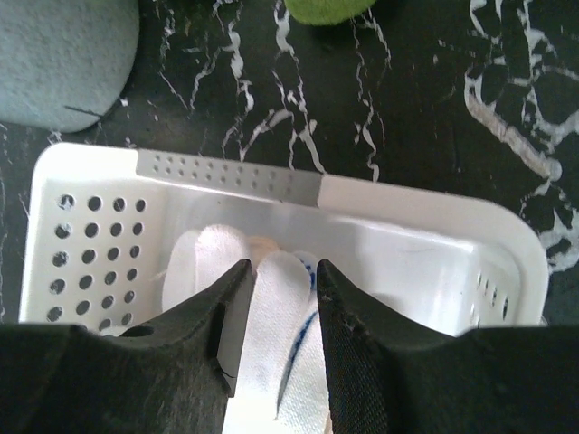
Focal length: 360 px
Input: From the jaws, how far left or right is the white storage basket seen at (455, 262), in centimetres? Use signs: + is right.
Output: 8.3
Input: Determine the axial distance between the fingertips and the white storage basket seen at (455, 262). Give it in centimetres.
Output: 1.4
